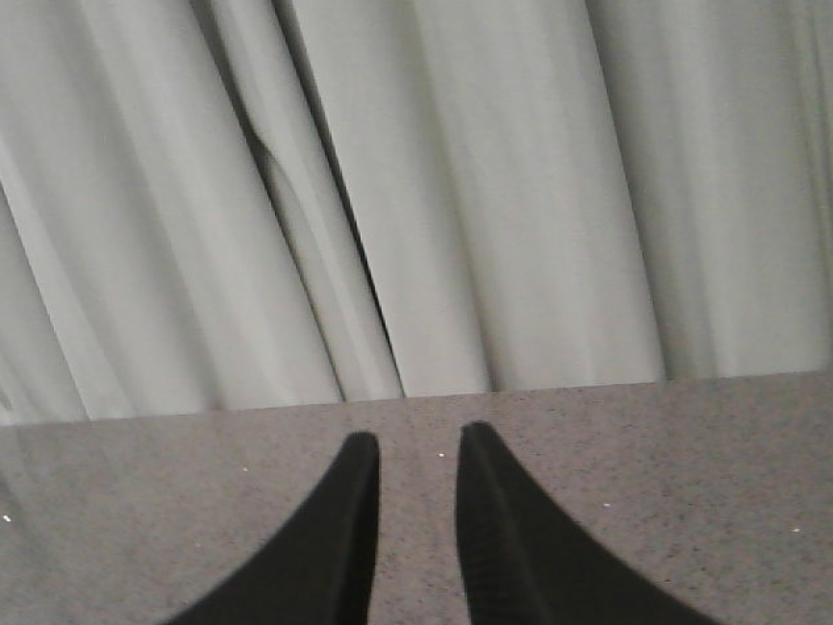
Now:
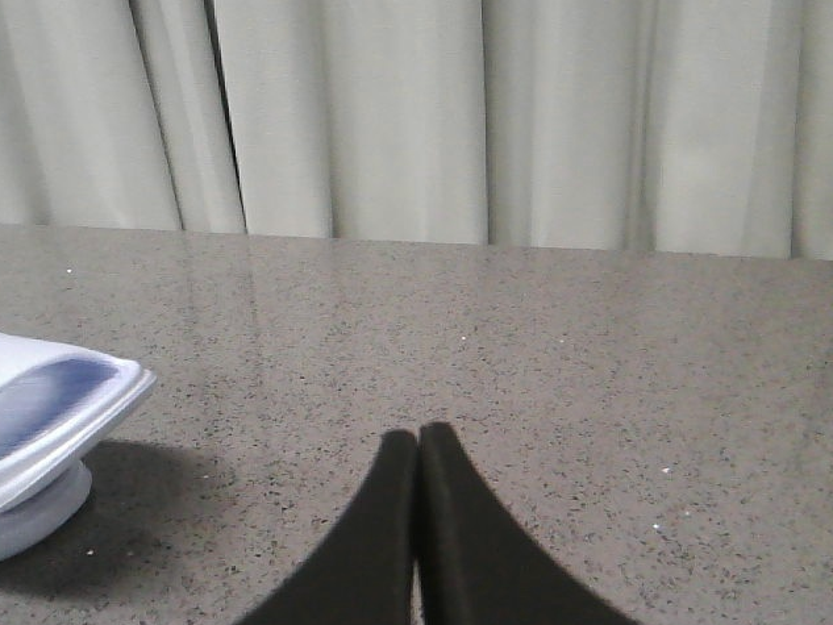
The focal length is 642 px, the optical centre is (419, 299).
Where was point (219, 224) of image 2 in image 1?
[377, 391]
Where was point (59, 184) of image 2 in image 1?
[228, 370]
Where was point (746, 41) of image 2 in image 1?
out of view
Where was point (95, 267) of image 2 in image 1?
[268, 461]
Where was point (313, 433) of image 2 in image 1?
out of view
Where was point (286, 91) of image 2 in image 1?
[425, 257]
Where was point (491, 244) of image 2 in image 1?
[671, 379]
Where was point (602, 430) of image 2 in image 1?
out of view
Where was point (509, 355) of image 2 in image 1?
[737, 560]
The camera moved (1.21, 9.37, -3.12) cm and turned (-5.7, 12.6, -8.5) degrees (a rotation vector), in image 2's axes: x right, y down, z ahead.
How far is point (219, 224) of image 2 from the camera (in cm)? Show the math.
Match in image 1: (377, 391)
Lens distortion: small
With the camera's turn undone = (377, 391) rotated by (5.7, -12.6, 8.5) degrees = (223, 311)
Disparity in y = 311 − 224 = 87 px
Pixels from centre = 311 − 299 = 12 px
Depth = (focal length × move down − pixels from centre × move ahead) ÷ disparity = (642 × 9.37 − 12 × (-3.12)) ÷ 87 = (6015.54 − (-37.44)) ÷ 87 = 6052.98 ÷ 87 = 69.6 cm
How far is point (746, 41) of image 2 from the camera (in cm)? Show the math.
Match in image 1: out of view, so can't triangulate
Depth ≈ 57.0 cm
